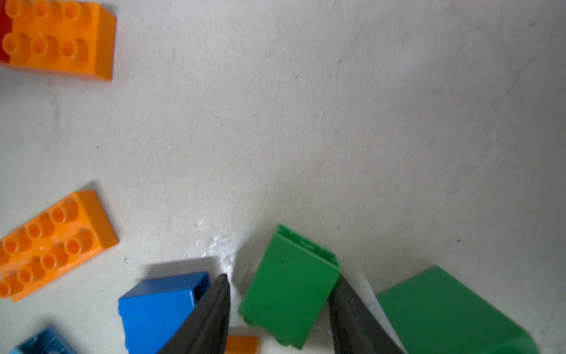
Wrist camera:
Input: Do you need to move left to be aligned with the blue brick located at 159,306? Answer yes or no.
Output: yes
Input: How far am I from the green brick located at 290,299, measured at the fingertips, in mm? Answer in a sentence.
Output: The green brick located at 290,299 sits 11 mm from the gripper's fingertips.
